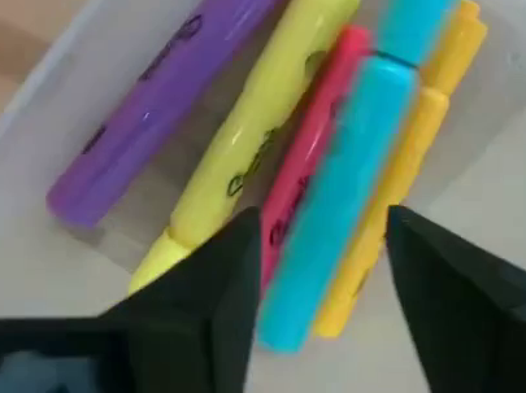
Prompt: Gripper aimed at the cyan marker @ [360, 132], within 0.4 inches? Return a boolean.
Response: False

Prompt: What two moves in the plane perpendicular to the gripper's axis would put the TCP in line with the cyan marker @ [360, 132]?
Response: Right 0.3 inches and up 0.8 inches

